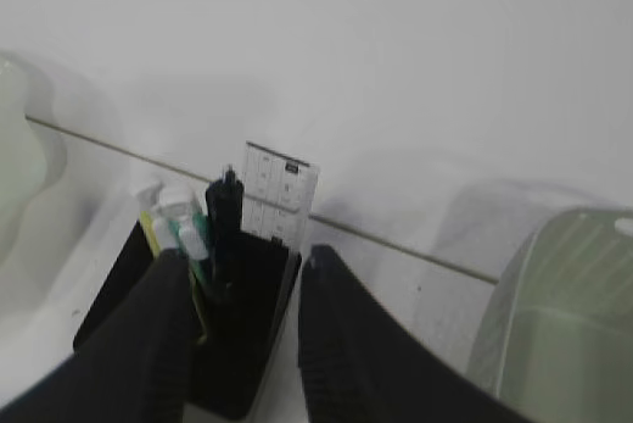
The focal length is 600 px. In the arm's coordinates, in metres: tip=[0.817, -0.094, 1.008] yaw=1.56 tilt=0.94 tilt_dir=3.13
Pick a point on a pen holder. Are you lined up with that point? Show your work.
Pen holder: pixel (230, 363)
Spot straight below the gripper: (235, 400)
Error right in the image ≈ -0.003 m
Error up in the image ≈ 0.017 m
Image right, in the arm's axes = (cos(yaw), sin(yaw)) = (cos(1.56), sin(1.56)) = (0.011, 1.000)
Image up, in the arm's axes = (-sin(yaw), cos(yaw)) = (-1.000, 0.011)
Move = error right × image right + error up × image up = -0.003 × (0.011, 1.000) + 0.017 × (-1.000, 0.011) = (-0.017, -0.003) m
New position = tip + move = (0.817, -0.094) + (-0.017, -0.003) = (0.800, -0.097) m
Length of the move = √((-0.017)² + (-0.003)²) = 0.017 m
Lined up (within 0.02 m)? 0.017 < 0.02, so yes
